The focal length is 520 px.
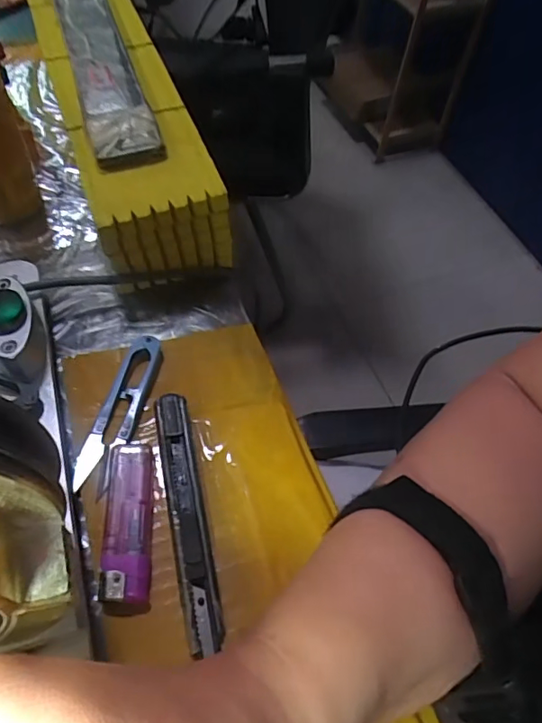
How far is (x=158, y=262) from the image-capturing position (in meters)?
0.34

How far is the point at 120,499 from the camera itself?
26.0cm

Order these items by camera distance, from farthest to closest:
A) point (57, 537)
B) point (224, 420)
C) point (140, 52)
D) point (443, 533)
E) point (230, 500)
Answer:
1. point (140, 52)
2. point (224, 420)
3. point (230, 500)
4. point (443, 533)
5. point (57, 537)

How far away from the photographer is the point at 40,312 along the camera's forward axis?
31.9 centimetres

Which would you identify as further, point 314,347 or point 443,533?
point 314,347

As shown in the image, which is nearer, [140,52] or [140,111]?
[140,111]

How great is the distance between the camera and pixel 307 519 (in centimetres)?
27.0

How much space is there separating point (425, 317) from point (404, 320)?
0.06 metres

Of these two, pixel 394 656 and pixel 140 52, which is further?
pixel 140 52

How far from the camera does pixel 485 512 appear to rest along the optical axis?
0.22 m

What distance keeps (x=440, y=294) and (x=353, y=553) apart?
1419 millimetres

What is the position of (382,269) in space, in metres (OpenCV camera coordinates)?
(0.303, -0.250, 1.454)

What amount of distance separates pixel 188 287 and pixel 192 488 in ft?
0.51

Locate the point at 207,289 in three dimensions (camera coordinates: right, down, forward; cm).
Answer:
(-4.6, -5.1, 37.4)

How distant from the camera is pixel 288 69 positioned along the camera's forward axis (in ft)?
2.67

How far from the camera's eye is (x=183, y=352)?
1.060 feet

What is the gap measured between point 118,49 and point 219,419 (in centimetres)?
30.5

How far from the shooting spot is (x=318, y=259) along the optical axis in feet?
4.54

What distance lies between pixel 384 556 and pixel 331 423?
300 millimetres

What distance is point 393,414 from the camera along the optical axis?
0.50m

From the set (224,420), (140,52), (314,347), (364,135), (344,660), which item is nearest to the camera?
(344,660)

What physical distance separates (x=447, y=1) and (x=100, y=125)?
5.111 ft

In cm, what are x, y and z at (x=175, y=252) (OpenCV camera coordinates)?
(-6.3, -7.1, 34.4)
